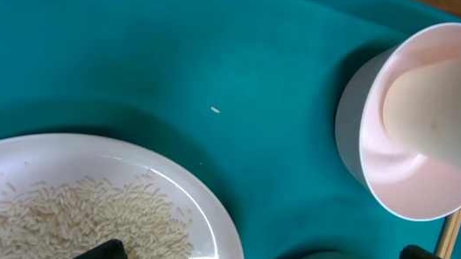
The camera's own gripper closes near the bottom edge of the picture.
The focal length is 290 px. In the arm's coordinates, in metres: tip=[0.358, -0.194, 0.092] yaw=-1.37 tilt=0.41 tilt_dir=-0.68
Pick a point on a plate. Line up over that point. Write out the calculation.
Plate: pixel (59, 159)
Spot straight below the gripper: (215, 178)
Offset right in the picture ≈ -0.084 m
Offset up in the picture ≈ 0.019 m
Picture right, in the arm's axes = (cos(yaw), sin(yaw)) = (cos(-1.37), sin(-1.37)) = (0.199, -0.980)
Picture up, in the arm's axes = (-sin(yaw), cos(yaw)) = (0.980, 0.199)
Move = offset right * picture right + offset up * picture up = -0.084 * (0.199, -0.980) + 0.019 * (0.980, 0.199) = (0.002, 0.086) m
Target = tip + move = (0.358, -0.194) + (0.002, 0.086) = (0.360, -0.108) m
Length of the move = sqrt(0.002^2 + 0.086^2) = 0.086 m
Lined up before moving (within 0.02 m)? 0.086 >= 0.02, so no
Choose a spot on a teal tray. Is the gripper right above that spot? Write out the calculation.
Teal tray: pixel (116, 67)
Spot straight below the gripper: (215, 178)
Offset right in the picture ≈ -0.054 m
Offset up in the picture ≈ 0.068 m
Picture right, in the arm's axes = (cos(yaw), sin(yaw)) = (cos(-1.37), sin(-1.37)) = (0.199, -0.980)
Picture up, in the arm's axes = (-sin(yaw), cos(yaw)) = (0.980, 0.199)
Move = offset right * picture right + offset up * picture up = -0.054 * (0.199, -0.980) + 0.068 * (0.980, 0.199) = (0.056, 0.066) m
Target = tip + move = (0.358, -0.194) + (0.056, 0.066) = (0.414, -0.128) m
Length of the move = sqrt(0.056^2 + 0.066^2) = 0.087 m
Lined up (within 0.02 m)? 0.087 >= 0.02, so no
